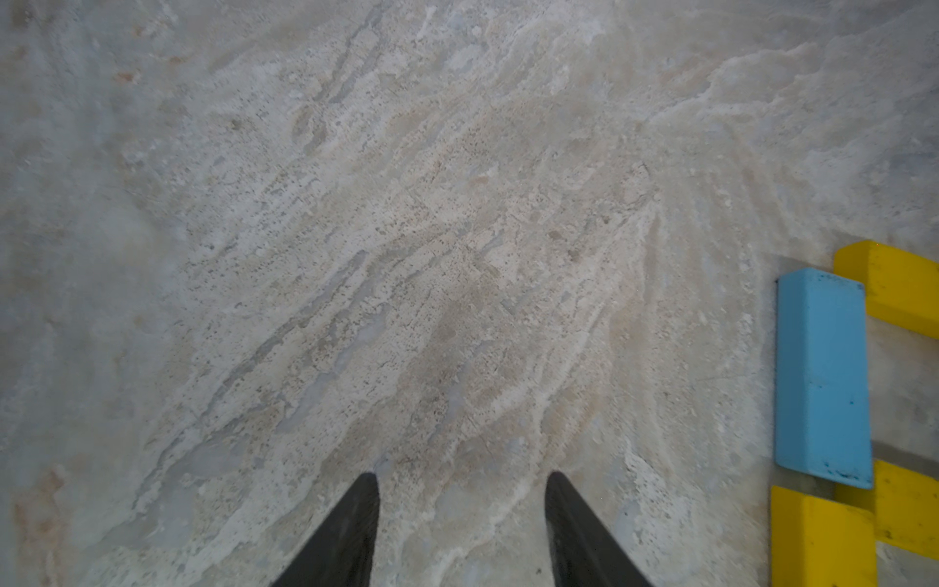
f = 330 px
from the fingertips, is the light blue block at pixel (823, 412) under 0.12 m away
=> No
Relative to the gripper's current aim, how far over and up or down is the yellow block at pixel (823, 532)?
=> Right 0.14 m; down 0.05 m
From where this photo was taken, how far away is the yellow block at pixel (823, 532)?
=> 0.13 m
